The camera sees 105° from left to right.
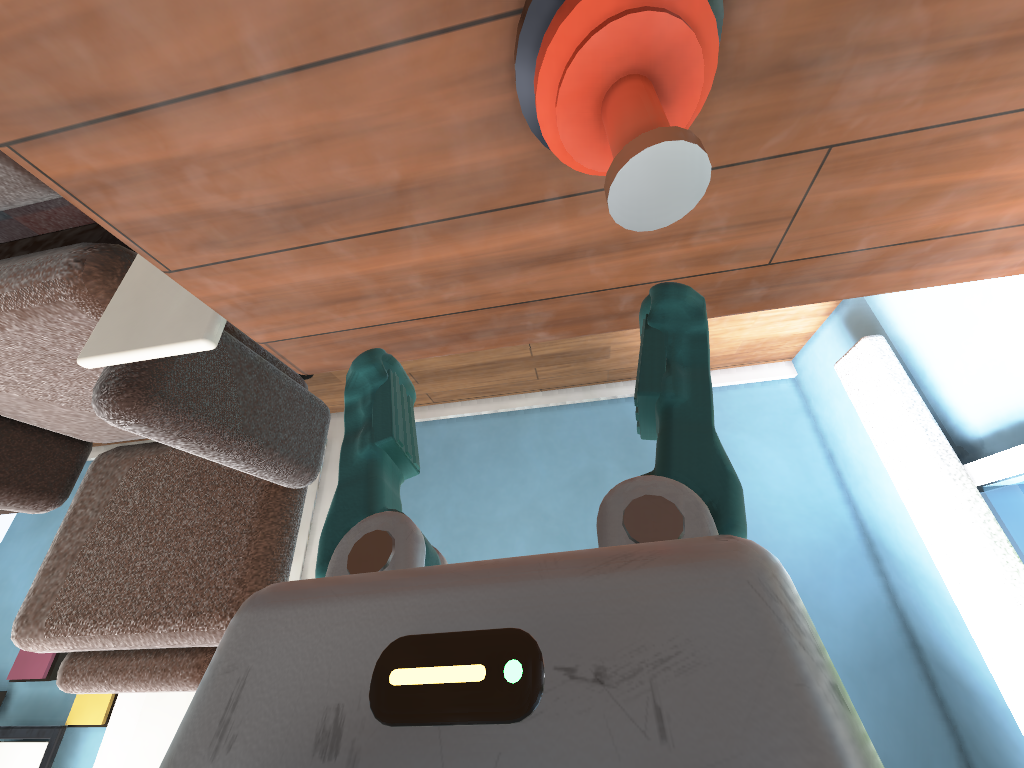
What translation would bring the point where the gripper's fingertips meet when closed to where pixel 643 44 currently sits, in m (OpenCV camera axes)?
(0.061, -0.149, 0.064)

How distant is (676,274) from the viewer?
0.401m

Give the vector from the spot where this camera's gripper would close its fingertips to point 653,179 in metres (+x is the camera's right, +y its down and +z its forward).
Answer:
(0.059, -0.076, 0.047)

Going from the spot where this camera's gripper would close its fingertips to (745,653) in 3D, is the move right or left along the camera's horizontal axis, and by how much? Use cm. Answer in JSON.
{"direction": "right", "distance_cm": 2.0}

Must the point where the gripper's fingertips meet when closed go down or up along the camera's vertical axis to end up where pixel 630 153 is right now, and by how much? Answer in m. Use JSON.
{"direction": "up", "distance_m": 0.083}

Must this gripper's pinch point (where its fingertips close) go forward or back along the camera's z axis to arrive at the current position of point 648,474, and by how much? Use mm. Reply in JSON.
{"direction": "back", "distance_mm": 49}

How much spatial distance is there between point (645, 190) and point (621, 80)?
71mm

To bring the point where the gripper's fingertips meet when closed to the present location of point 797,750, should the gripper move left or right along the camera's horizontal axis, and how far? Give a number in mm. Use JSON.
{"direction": "right", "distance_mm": 21}

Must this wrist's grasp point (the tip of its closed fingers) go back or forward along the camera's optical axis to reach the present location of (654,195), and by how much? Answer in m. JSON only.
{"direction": "forward", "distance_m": 0.053}

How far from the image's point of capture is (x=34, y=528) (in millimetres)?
2714

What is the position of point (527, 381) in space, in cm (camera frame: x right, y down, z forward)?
(9.2, -1.5, 233.6)

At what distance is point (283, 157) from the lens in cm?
28.0

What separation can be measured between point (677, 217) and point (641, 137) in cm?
4.2

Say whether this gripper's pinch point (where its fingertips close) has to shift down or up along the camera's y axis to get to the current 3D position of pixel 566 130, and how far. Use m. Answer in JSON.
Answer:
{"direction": "up", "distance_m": 0.129}

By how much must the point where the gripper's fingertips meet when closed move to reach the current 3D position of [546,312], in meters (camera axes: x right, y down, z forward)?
(0.038, -0.069, 0.323)

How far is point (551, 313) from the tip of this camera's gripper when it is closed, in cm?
33.5

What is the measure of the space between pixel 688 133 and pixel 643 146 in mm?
20

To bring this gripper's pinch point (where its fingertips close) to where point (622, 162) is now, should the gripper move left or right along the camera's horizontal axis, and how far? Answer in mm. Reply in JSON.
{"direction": "right", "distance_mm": 45}

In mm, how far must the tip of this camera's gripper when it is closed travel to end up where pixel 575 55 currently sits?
163

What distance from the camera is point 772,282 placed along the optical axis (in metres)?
0.418
